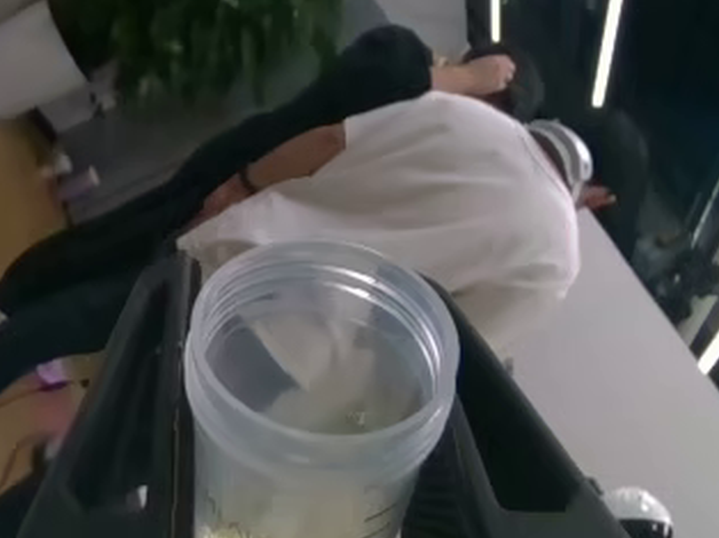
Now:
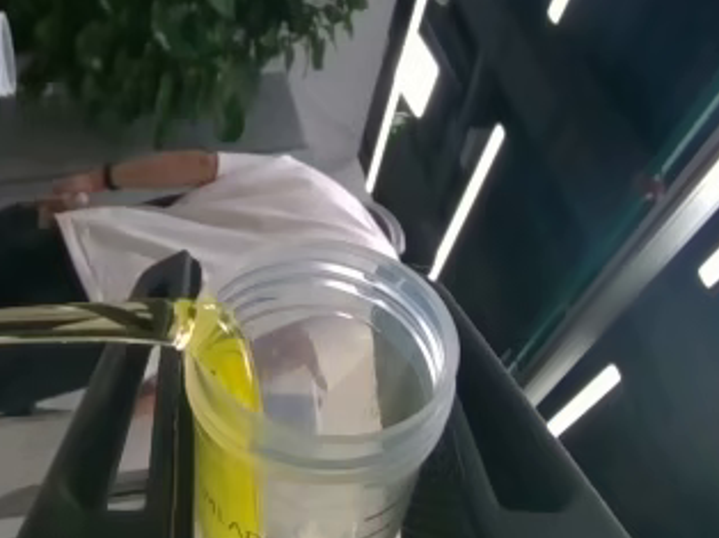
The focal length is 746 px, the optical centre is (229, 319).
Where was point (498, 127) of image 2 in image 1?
out of view
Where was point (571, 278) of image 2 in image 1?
out of view
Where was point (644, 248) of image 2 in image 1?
out of view
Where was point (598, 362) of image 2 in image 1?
out of view
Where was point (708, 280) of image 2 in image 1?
out of view
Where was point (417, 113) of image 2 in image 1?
out of view
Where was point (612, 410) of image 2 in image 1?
out of view
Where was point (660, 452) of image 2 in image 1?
out of view
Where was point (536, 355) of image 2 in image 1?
out of view
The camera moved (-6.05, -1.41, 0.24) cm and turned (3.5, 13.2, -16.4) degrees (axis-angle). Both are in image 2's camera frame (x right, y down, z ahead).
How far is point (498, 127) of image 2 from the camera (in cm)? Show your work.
Match in image 1: out of view, so can't triangulate
Estimated depth ≈ 525.4 cm
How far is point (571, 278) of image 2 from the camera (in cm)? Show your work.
Match in image 1: out of view, so can't triangulate
Estimated depth ≈ 435.6 cm
